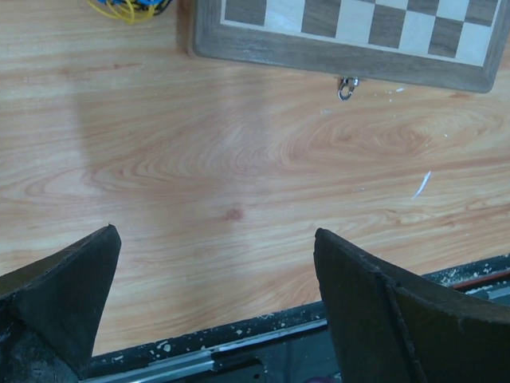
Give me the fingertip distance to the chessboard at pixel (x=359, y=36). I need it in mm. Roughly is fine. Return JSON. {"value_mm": 226}
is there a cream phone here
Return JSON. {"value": false}
